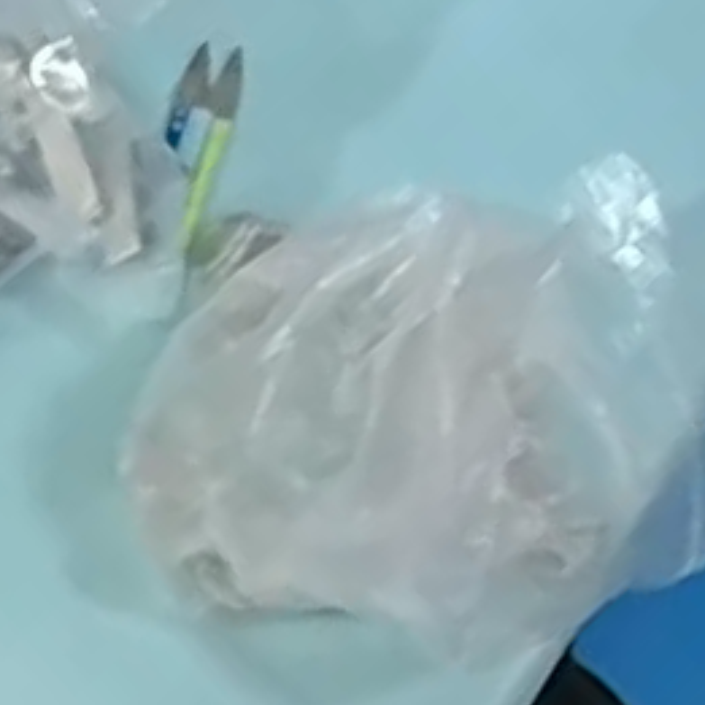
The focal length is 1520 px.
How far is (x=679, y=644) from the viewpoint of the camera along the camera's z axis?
4.578 feet

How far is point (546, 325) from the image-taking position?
591mm

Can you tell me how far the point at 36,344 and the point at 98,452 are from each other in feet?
0.19

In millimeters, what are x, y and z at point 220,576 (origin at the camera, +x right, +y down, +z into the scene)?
(-50, 85, 569)

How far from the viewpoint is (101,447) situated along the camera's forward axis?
598 millimetres

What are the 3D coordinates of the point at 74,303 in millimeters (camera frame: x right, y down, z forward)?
(-115, -20, 623)

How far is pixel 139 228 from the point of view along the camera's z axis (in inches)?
24.67

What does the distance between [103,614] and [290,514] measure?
8.7 cm

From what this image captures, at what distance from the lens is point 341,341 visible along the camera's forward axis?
514mm

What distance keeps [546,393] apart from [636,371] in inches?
1.38

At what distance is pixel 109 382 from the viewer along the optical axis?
2.009 feet

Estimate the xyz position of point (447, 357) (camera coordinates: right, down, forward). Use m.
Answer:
(0.030, 0.002, 0.492)

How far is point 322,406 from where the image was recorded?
52.1 centimetres

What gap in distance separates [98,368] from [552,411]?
0.18 metres

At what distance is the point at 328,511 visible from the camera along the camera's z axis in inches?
21.03

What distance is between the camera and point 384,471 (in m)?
0.52

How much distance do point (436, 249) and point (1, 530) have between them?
21.1 centimetres
